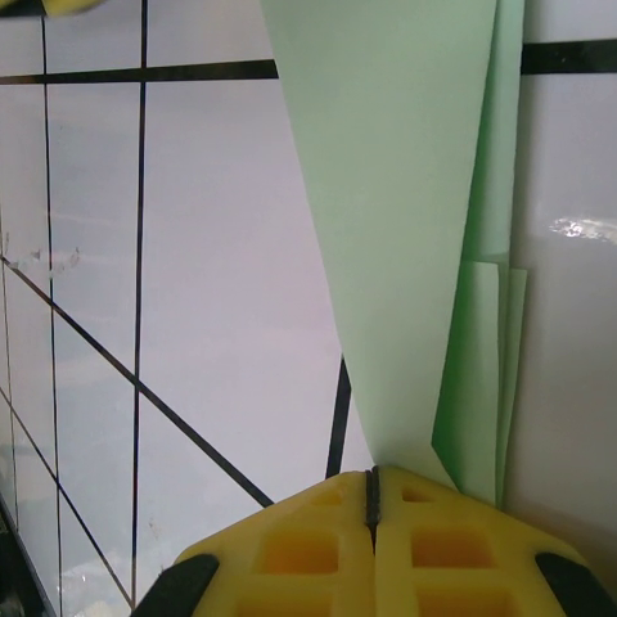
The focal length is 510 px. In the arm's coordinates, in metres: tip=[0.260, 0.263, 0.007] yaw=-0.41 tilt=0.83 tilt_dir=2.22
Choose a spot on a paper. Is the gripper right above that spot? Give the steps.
Paper: pixel (391, 193)
Going straight down, the gripper lands at: (390, 493)
Error right in the image ≈ 0.008 m
Error up in the image ≈ 0.055 m
Image right, in the arm's axes = (cos(yaw), sin(yaw)) = (cos(-0.41), sin(-0.41)) = (0.917, -0.399)
Image up, in the arm's axes = (-sin(yaw), cos(yaw)) = (0.399, 0.917)
Move = error right · image right + error up · image up = 0.008 · (0.917, -0.399) + 0.055 · (0.399, 0.917) = (0.029, 0.047) m
Goal = tip + move = (0.260, 0.263) + (0.029, 0.047) = (0.289, 0.310) m
Distance to move = √(0.029² + 0.047²) = 0.055 m
Lined up (within 0.02 m)? 0.055 ≥ 0.02, so no
